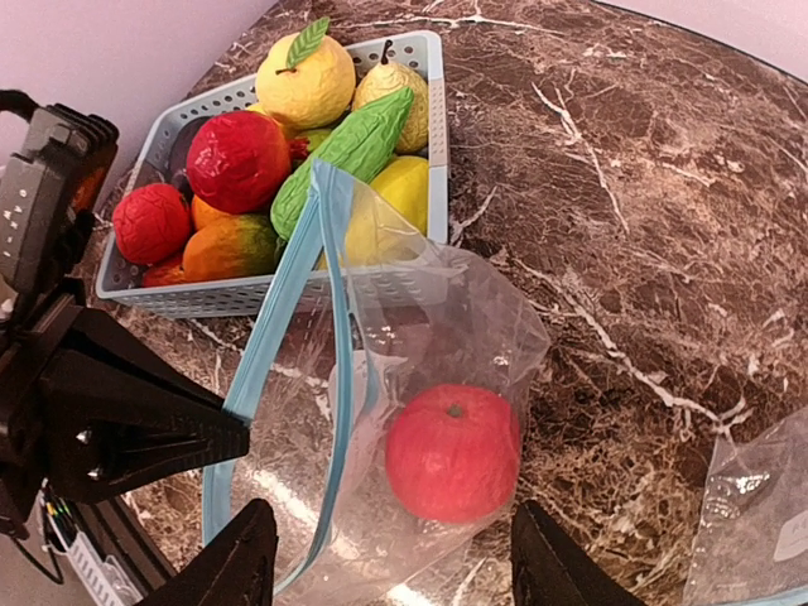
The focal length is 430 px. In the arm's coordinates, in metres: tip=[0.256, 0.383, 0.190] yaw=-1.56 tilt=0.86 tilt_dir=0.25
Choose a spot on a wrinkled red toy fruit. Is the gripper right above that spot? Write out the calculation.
Wrinkled red toy fruit: at (452, 442)
Going straight down, the gripper lands at: (458, 493)
Gap right in the picture ≈ -0.002 m
Gap up in the picture ≈ 0.025 m
Picture right, in the arm's axes = (cos(yaw), sin(yaw)) = (cos(-1.56), sin(-1.56)) = (0.011, -1.000)
Picture up, in the arm's axes = (-sin(yaw), cos(yaw)) = (1.000, 0.011)
Move = gap right × picture right + gap up × picture up = -0.002 × (0.011, -1.000) + 0.025 × (1.000, 0.011) = (0.025, 0.002) m
New position = tip + move = (0.256, 0.383) + (0.025, 0.002) = (0.281, 0.385) m
Length of the move = √(0.025² + 0.002²) = 0.025 m
Lined up (within 0.02 m)? 0.025 ≥ 0.02, so no
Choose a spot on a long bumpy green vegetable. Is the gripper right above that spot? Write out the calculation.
Long bumpy green vegetable: at (360, 145)
Going straight down, the gripper lands at: (458, 493)
Gap right in the picture ≈ -0.047 m
Gap up in the picture ≈ 0.204 m
Picture right, in the arm's axes = (cos(yaw), sin(yaw)) = (cos(-1.56), sin(-1.56)) = (0.011, -1.000)
Picture up, in the arm's axes = (-sin(yaw), cos(yaw)) = (1.000, 0.011)
Move = gap right × picture right + gap up × picture up = -0.047 × (0.011, -1.000) + 0.204 × (1.000, 0.011) = (0.203, 0.049) m
New position = tip + move = (0.256, 0.383) + (0.203, 0.049) = (0.459, 0.432) m
Length of the move = √(0.203² + 0.049²) = 0.209 m
Lined up (within 0.02 m)? 0.209 ≥ 0.02, so no
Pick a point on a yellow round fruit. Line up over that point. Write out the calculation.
Yellow round fruit: at (309, 95)
Going straight down, the gripper lands at: (458, 493)
Gap right in the picture ≈ -0.080 m
Gap up in the picture ≈ 0.250 m
Picture right, in the arm's axes = (cos(yaw), sin(yaw)) = (cos(-1.56), sin(-1.56)) = (0.011, -1.000)
Picture up, in the arm's axes = (-sin(yaw), cos(yaw)) = (1.000, 0.011)
Move = gap right × picture right + gap up × picture up = -0.080 × (0.011, -1.000) + 0.250 × (1.000, 0.011) = (0.249, 0.083) m
New position = tip + move = (0.256, 0.383) + (0.249, 0.083) = (0.505, 0.466) m
Length of the move = √(0.249² + 0.083²) = 0.262 m
Lined up before the move (within 0.02 m)? 0.262 ≥ 0.02, so no
